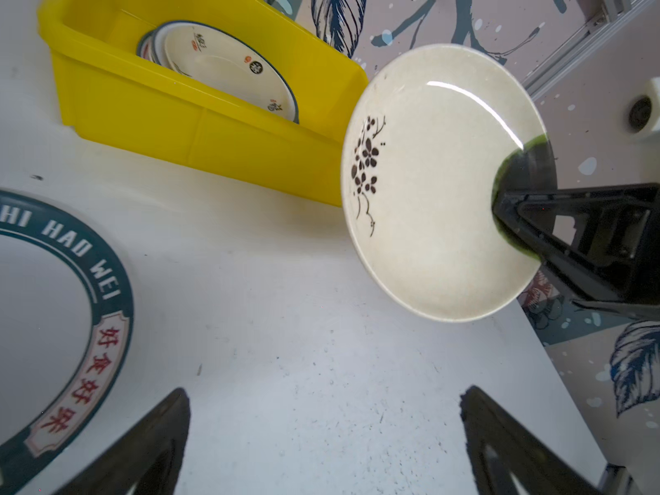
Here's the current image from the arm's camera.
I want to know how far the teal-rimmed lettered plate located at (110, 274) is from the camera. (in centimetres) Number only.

20

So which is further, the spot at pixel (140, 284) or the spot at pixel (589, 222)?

spot at pixel (140, 284)

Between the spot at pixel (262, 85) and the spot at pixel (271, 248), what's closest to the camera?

spot at pixel (271, 248)

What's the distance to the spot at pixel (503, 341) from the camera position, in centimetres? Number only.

51

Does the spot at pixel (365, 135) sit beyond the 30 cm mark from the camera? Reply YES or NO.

NO

